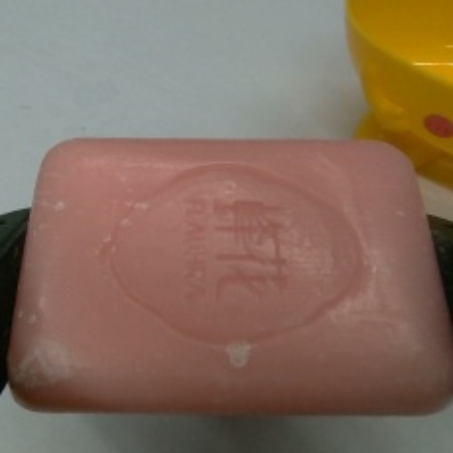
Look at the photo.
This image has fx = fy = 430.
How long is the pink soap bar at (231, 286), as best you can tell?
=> 0.072 m
